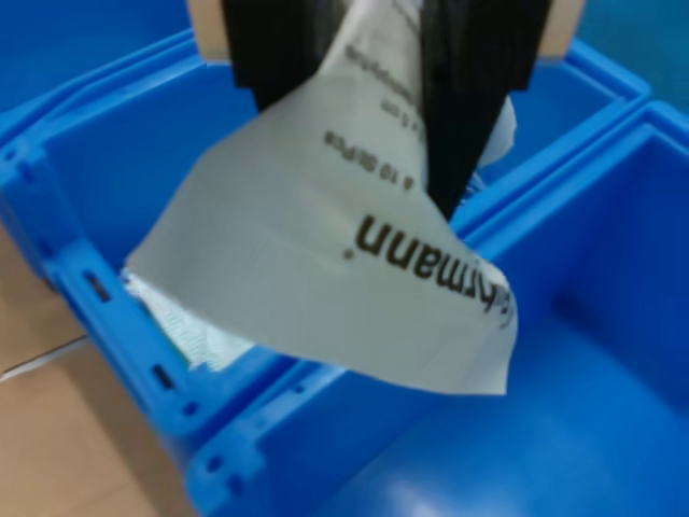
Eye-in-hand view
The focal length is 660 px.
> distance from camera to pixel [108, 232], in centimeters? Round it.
32
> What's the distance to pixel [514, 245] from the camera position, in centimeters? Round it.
24
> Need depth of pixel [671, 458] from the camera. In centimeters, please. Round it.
31
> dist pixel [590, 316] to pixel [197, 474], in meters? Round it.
0.23
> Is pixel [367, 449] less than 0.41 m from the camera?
yes
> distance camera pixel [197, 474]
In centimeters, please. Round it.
19
